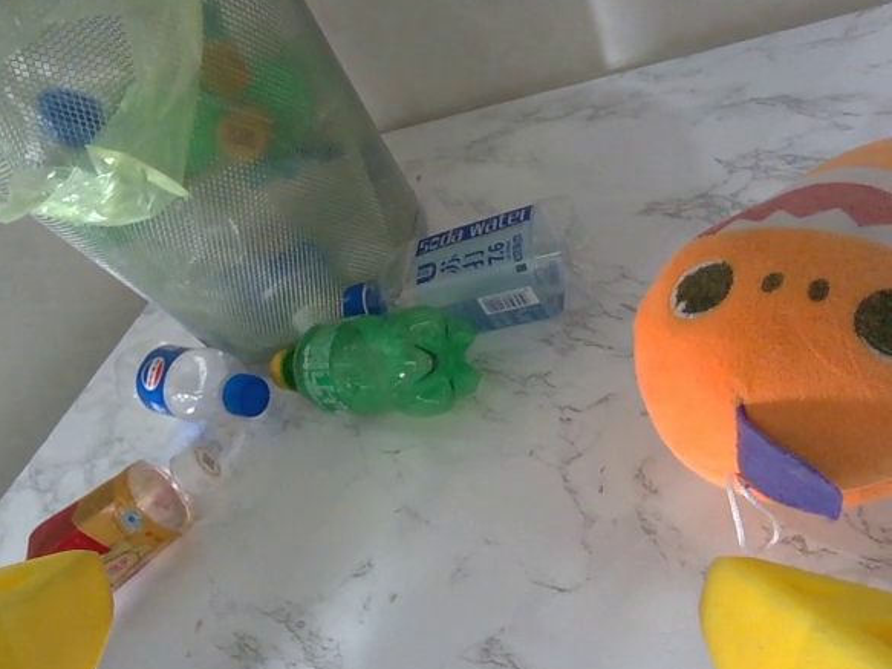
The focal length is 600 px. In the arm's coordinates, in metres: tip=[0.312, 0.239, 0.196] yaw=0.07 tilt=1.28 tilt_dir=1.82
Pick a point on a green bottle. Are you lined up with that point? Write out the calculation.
Green bottle: at (372, 365)
Where the gripper would land if lowered vertically: below the picture
Error right in the picture ≈ -0.090 m
Error up in the picture ≈ 0.193 m
Picture right, in the arm's axes = (cos(yaw), sin(yaw)) = (cos(0.07), sin(0.07)) = (0.998, 0.070)
Picture up, in the arm's axes = (-sin(yaw), cos(yaw)) = (-0.070, 0.998)
Move = error right × picture right + error up × picture up = -0.090 × (0.998, 0.070) + 0.193 × (-0.070, 0.998) = (-0.103, 0.186) m
Target = tip + move = (0.312, 0.239) + (-0.103, 0.186) = (0.209, 0.425) m
Length of the move = √((-0.103)² + 0.186²) = 0.213 m
Lined up (within 0.02 m)? 0.213 ≥ 0.02, so no
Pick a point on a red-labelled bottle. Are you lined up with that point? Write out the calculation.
Red-labelled bottle: at (120, 518)
Where the gripper would land if lowered vertically: below the picture
Error right in the picture ≈ -0.278 m
Error up in the picture ≈ 0.154 m
Picture right, in the arm's axes = (cos(yaw), sin(yaw)) = (cos(0.07), sin(0.07)) = (0.998, 0.070)
Picture up, in the arm's axes = (-sin(yaw), cos(yaw)) = (-0.070, 0.998)
Move = error right × picture right + error up × picture up = -0.278 × (0.998, 0.070) + 0.154 × (-0.070, 0.998) = (-0.288, 0.134) m
Target = tip + move = (0.312, 0.239) + (-0.288, 0.134) = (0.024, 0.373) m
Length of the move = √((-0.288)² + 0.134²) = 0.318 m
Lined up (within 0.02 m)? 0.318 ≥ 0.02, so no
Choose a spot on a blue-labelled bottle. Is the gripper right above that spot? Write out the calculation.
Blue-labelled bottle: at (487, 273)
Where the gripper would land if lowered vertically: below the picture
Error right in the picture ≈ -0.017 m
Error up in the picture ≈ 0.229 m
Picture right, in the arm's axes = (cos(yaw), sin(yaw)) = (cos(0.07), sin(0.07)) = (0.998, 0.070)
Picture up, in the arm's axes = (-sin(yaw), cos(yaw)) = (-0.070, 0.998)
Move = error right × picture right + error up × picture up = -0.017 × (0.998, 0.070) + 0.229 × (-0.070, 0.998) = (-0.033, 0.227) m
Target = tip + move = (0.312, 0.239) + (-0.033, 0.227) = (0.279, 0.466) m
Length of the move = √((-0.033)² + 0.227²) = 0.229 m
Lined up (within 0.02 m)? 0.229 ≥ 0.02, so no
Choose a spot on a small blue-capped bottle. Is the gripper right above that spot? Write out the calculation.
Small blue-capped bottle: at (188, 383)
Where the gripper would land if lowered vertically: below the picture
Error right in the picture ≈ -0.255 m
Error up in the picture ≈ 0.257 m
Picture right, in the arm's axes = (cos(yaw), sin(yaw)) = (cos(0.07), sin(0.07)) = (0.998, 0.070)
Picture up, in the arm's axes = (-sin(yaw), cos(yaw)) = (-0.070, 0.998)
Move = error right × picture right + error up × picture up = -0.255 × (0.998, 0.070) + 0.257 × (-0.070, 0.998) = (-0.272, 0.239) m
Target = tip + move = (0.312, 0.239) + (-0.272, 0.239) = (0.040, 0.478) m
Length of the move = √((-0.272)² + 0.239²) = 0.362 m
Lined up (within 0.02 m)? 0.362 ≥ 0.02, so no
